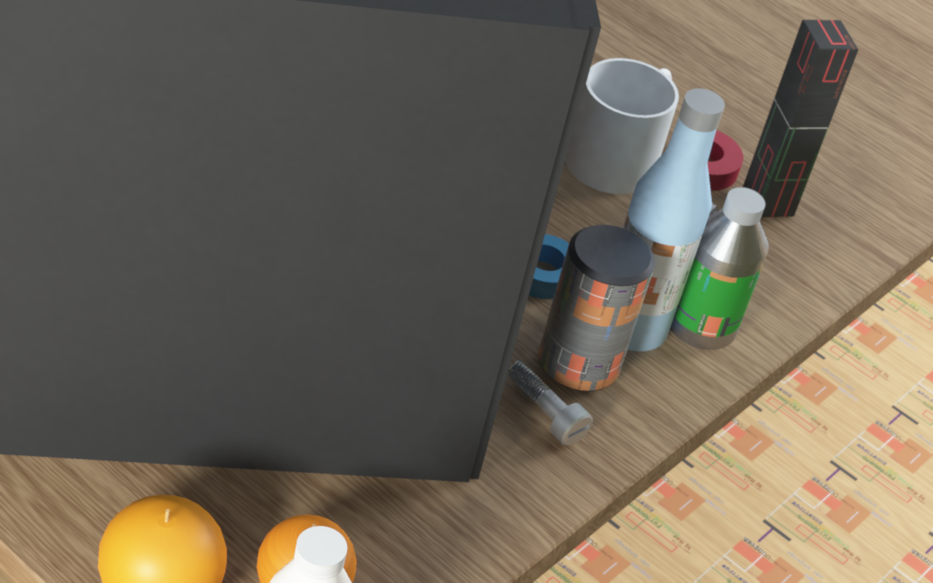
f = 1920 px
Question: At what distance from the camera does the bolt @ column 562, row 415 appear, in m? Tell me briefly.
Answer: About 1.43 m.

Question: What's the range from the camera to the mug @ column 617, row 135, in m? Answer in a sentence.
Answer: It's roughly 1.63 m from the lens.

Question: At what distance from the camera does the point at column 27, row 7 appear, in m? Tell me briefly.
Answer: Somewhere near 1.09 m.

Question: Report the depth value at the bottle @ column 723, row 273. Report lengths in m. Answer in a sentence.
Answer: It's roughly 1.50 m from the lens.

